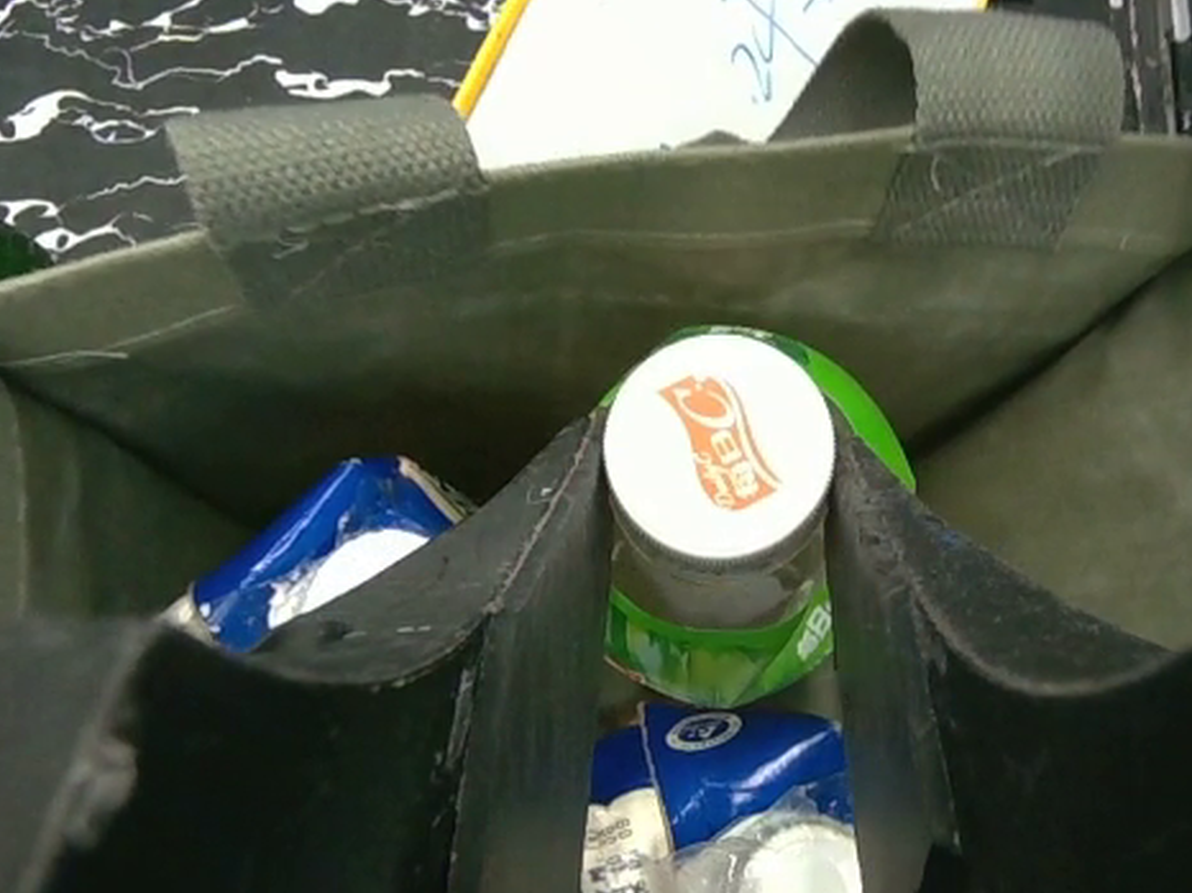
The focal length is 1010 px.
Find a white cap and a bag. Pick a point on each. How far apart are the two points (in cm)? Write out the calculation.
White cap: pixel (720, 441), depth ≈ 12.8 cm
Bag: pixel (1034, 275), depth ≈ 21.8 cm
Offset in the image plane ≈ 7.2 cm
Depth offset = 21.8 - 12.8 = 9.0 cm
Distance = √(offset in the image plane² + depth offset²) = √(7.2² + 9.0²) = 11.5 cm
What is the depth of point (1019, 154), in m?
0.170
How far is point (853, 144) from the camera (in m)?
0.165
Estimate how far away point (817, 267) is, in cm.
20.0
